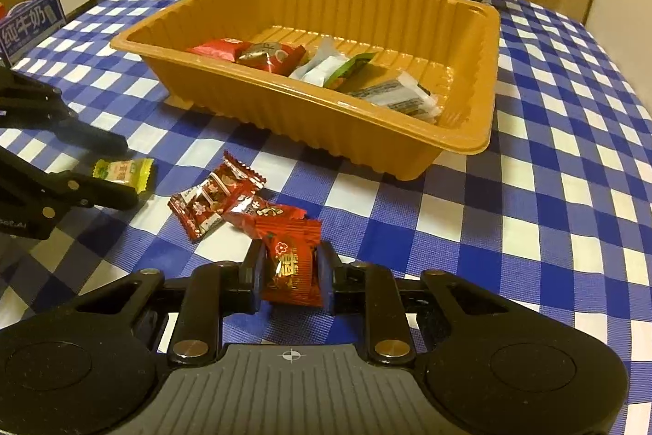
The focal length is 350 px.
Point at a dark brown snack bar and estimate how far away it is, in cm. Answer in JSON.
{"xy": [209, 203], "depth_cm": 19.2}
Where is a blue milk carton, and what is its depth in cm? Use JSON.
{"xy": [30, 23], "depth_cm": 66.1}
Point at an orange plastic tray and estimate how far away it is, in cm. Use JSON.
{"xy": [467, 124], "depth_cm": 14.5}
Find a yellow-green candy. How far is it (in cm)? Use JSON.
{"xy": [124, 171], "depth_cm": 21.4}
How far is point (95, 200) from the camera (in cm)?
17.8
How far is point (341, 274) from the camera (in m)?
0.097
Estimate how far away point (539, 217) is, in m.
0.179
